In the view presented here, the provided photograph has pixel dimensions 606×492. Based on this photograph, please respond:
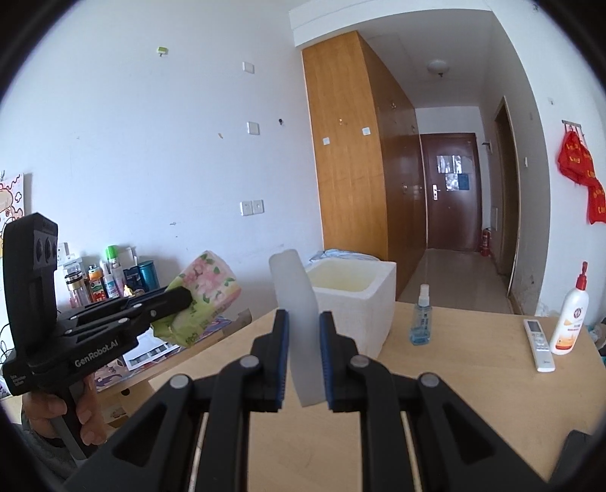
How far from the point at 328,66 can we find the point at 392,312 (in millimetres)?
2042

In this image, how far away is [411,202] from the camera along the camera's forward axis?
2.416 meters

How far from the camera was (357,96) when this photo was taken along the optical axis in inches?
57.75

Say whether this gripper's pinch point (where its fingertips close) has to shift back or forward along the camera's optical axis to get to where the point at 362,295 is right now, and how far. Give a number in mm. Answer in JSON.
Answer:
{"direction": "forward", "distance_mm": 202}

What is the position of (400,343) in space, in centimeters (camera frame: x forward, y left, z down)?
(43.6, -20.5, 18.2)

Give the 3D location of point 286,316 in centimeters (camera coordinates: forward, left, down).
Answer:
(11.6, 0.9, 3.0)

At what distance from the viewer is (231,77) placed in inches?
43.07

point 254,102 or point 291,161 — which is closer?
point 254,102

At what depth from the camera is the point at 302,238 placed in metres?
1.803

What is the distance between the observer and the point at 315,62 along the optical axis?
1537 mm

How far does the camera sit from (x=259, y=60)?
1.227m

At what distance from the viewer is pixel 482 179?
110.26 inches

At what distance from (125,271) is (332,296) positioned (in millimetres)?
873

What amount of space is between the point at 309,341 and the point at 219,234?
1203 mm

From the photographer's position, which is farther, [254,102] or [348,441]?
[254,102]

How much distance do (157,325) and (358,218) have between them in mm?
1772

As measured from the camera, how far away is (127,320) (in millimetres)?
111

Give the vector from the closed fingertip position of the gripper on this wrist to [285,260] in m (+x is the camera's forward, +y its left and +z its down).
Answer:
(0.034, 0.014, -0.034)

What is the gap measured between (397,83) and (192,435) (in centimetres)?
331.9

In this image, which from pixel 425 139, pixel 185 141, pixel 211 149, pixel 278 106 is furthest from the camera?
pixel 425 139

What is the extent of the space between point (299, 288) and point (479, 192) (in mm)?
4147

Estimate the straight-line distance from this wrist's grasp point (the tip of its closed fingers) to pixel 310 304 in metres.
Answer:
0.010

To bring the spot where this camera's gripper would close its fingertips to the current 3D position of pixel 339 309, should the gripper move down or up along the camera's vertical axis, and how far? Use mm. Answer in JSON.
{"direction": "down", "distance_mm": 43}

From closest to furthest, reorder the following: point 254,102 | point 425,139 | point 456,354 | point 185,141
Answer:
point 456,354 → point 185,141 → point 254,102 → point 425,139

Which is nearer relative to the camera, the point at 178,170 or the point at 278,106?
the point at 178,170

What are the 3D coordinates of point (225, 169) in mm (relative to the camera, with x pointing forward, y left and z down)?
(1197, 441, -500)

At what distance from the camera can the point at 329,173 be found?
5.993 ft
